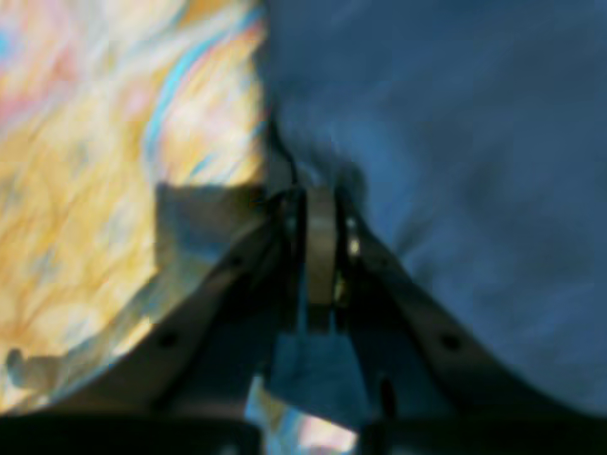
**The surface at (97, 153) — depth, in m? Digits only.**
0.134

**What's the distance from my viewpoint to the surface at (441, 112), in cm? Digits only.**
13.2

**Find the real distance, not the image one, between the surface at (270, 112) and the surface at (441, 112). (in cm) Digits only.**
6.6

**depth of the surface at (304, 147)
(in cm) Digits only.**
12.3

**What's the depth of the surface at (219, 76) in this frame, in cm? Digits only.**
13.2

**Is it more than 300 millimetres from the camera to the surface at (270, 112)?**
no

